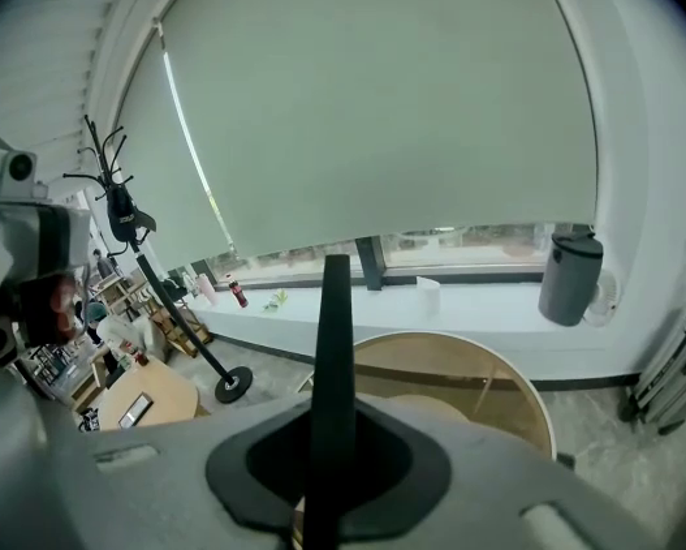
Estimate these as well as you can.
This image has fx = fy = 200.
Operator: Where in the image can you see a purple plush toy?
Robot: This photo doesn't show any purple plush toy.
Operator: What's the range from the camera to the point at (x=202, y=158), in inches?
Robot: 35.9 inches
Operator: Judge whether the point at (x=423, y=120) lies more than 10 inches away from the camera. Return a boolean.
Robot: True
